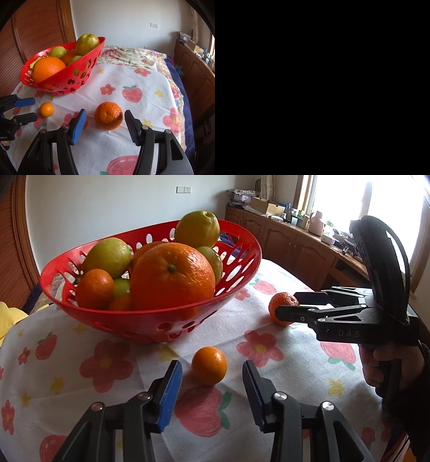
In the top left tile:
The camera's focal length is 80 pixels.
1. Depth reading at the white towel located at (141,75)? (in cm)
Roughly 22.5 centimetres
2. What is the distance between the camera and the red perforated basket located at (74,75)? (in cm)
Roughly 13.0 centimetres
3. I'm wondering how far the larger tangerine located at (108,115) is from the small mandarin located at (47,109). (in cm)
Roughly 12.9 centimetres
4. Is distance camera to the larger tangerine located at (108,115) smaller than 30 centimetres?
Yes
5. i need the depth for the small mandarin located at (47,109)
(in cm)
Roughly 13.8 centimetres
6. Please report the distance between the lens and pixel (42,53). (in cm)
Roughly 21.0 centimetres
